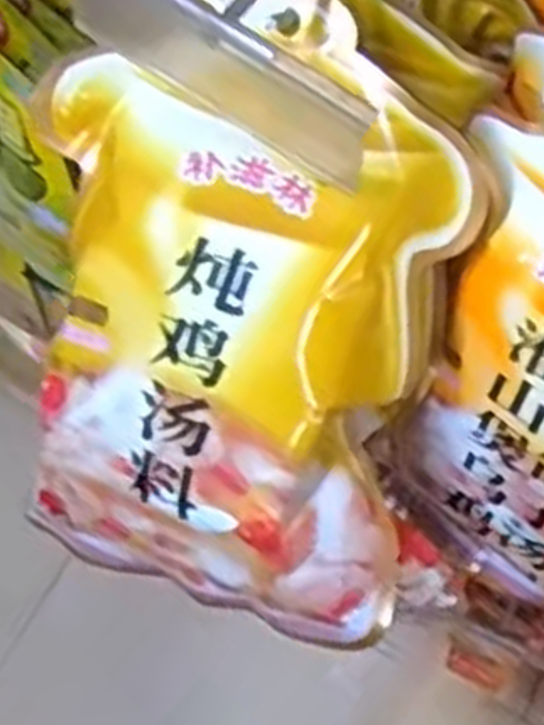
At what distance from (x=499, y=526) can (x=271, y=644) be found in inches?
47.37

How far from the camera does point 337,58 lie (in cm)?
35.7

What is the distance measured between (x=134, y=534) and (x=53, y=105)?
14.8 centimetres

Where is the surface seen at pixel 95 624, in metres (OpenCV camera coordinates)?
(-0.228, 0.340, 1.534)

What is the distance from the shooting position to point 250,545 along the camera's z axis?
14.60 inches

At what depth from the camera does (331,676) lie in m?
1.599

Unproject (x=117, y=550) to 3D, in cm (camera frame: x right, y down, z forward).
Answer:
(-5.6, 6.8, 42.5)

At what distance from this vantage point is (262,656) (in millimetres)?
1587

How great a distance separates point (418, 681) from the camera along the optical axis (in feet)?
4.550

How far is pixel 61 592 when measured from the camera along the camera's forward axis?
4.969ft

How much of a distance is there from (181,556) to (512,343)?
13.3 centimetres

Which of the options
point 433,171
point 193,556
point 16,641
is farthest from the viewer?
point 16,641

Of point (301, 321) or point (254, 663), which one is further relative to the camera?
point (254, 663)

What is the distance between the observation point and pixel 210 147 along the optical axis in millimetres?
367

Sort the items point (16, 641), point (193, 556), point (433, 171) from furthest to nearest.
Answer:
point (16, 641) → point (193, 556) → point (433, 171)

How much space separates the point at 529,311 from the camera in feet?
1.216

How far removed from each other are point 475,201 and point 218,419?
108 millimetres

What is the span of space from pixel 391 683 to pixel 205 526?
3.547ft

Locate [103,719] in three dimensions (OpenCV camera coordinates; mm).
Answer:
(-216, 461, 1535)

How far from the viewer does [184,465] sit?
37.4 cm

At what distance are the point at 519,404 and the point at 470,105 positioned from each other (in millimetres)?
105

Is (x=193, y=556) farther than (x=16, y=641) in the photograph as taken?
No

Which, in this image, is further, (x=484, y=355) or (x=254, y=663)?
(x=254, y=663)
